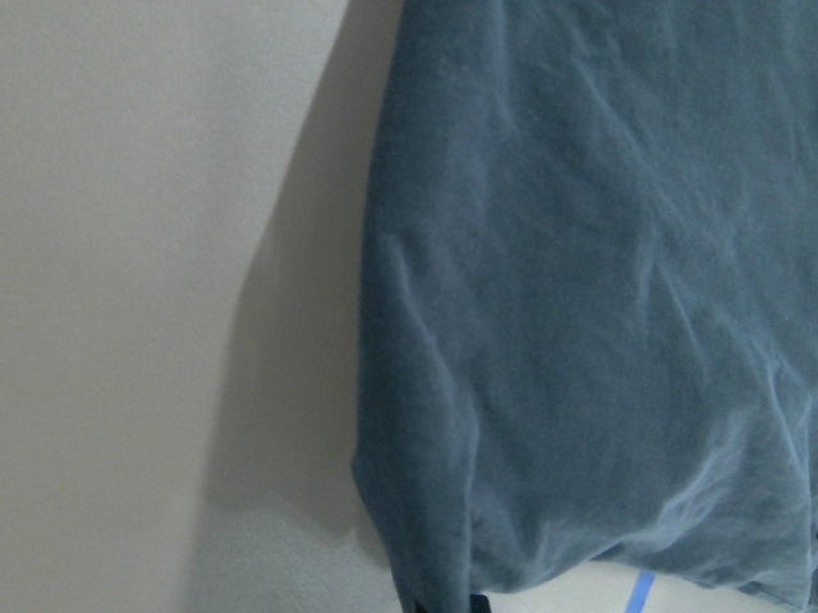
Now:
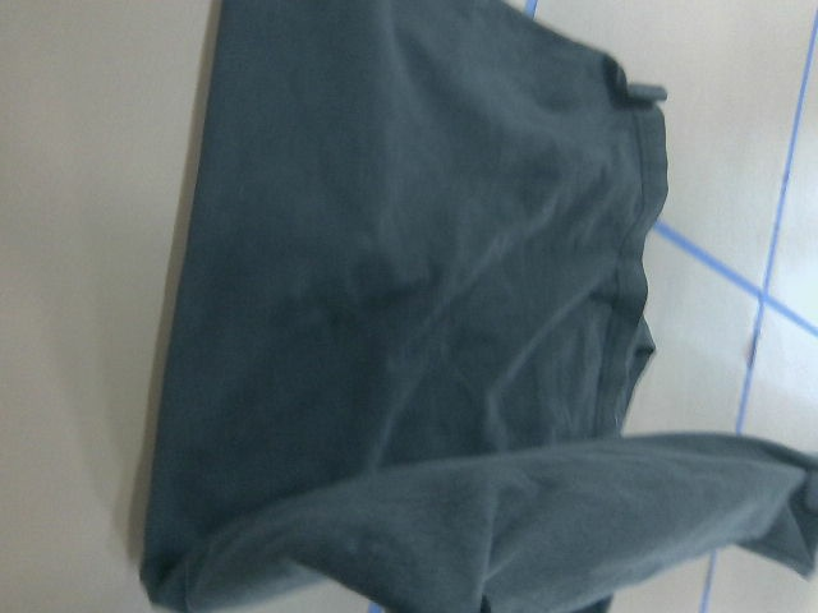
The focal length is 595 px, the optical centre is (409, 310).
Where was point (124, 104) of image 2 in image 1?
out of view
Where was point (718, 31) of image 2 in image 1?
out of view
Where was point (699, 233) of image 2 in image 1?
out of view
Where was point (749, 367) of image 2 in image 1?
out of view
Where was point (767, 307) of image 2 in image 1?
out of view
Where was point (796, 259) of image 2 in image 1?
out of view
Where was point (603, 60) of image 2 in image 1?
out of view
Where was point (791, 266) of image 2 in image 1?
out of view
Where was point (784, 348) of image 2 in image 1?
out of view
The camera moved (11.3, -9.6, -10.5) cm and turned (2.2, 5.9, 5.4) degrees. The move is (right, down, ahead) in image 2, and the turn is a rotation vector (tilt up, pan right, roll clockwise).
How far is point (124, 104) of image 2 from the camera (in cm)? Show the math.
Same point in image 1: out of view, so can't triangulate
Depth by eye ≈ 26.0 cm
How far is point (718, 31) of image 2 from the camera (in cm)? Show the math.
Same point in image 1: out of view, so can't triangulate
Depth by eye ≈ 52.9 cm
